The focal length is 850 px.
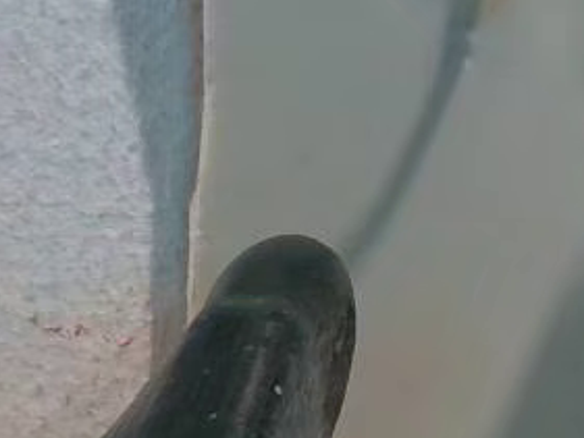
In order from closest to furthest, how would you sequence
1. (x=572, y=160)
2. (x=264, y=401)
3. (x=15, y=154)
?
(x=264, y=401)
(x=15, y=154)
(x=572, y=160)

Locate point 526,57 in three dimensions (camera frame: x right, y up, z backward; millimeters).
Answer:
(42, 29, -145)

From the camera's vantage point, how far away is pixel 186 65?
130mm

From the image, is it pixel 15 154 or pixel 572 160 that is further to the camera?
pixel 572 160

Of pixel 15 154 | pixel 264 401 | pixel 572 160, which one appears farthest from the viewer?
pixel 572 160

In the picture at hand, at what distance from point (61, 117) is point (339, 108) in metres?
0.041

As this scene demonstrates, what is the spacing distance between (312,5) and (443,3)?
23 mm

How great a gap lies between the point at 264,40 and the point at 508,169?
0.051m

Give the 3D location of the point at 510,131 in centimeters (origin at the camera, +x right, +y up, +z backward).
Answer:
(3.9, 1.6, -14.9)

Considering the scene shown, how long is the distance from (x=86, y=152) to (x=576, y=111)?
3.41 inches

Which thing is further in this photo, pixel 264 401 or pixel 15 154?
pixel 15 154

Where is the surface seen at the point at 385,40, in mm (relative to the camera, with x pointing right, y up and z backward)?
(15, 29, -136)

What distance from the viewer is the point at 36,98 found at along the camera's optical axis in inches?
4.94

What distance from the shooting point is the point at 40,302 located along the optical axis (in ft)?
0.439

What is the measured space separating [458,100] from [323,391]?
75 mm

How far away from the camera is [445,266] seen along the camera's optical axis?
0.153m

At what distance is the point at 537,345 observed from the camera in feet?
0.547

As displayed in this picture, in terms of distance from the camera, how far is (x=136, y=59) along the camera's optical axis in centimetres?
12.7

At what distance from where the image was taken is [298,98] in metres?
0.134

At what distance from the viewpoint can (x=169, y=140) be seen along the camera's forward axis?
0.132m

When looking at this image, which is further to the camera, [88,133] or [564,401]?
[564,401]

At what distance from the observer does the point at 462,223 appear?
151mm
